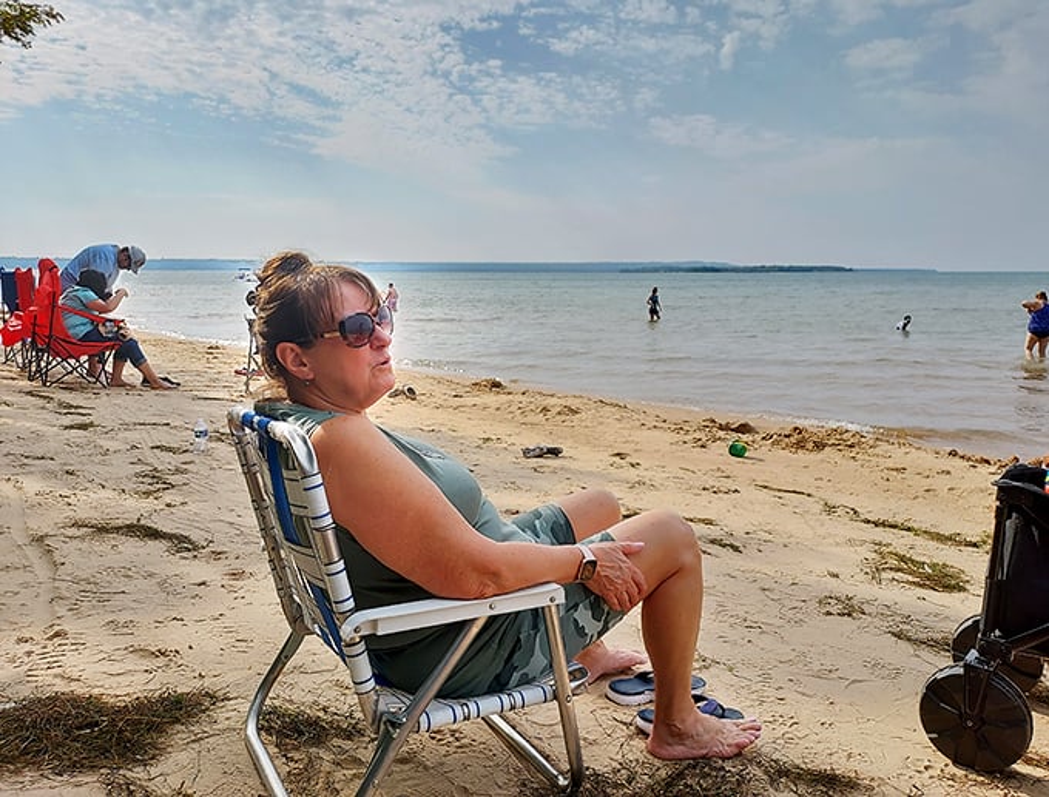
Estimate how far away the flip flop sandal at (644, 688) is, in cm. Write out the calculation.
Edge pixels: (605, 696), (702, 677)
Actual size: about 32.0 cm
Size in the image = sqrt((702 - 605)^2 + (696 - 677)^2) = 99 px
Focal length: about 890 px
Depth = focal length * actual size / size in the image = 890 * 32.0 / 99 = 287.7 cm
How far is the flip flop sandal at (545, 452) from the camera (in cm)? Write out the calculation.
Edge pixels: (521, 452), (563, 450)
Actual size: about 34.2 cm
Size in the image = sqrt((563 - 521)^2 + (452 - 450)^2) = 42 px
Depth = focal length * actual size / size in the image = 890 * 34.2 / 42 = 724.7 cm
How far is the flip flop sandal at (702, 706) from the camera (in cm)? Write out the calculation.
Edge pixels: (635, 727), (739, 710)
Actual size: about 32.1 cm
Size in the image = sqrt((739 - 635)^2 + (727 - 710)^2) = 105 px
Depth = focal length * actual size / size in the image = 890 * 32.1 / 105 = 272.1 cm
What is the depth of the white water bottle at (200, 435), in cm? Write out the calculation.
Edge pixels: (201, 418), (201, 452)
Actual size: about 23.3 cm
Size in the image = 452 - 418 = 34 px
Depth = focal length * actual size / size in the image = 890 * 23.3 / 34 = 609.9 cm
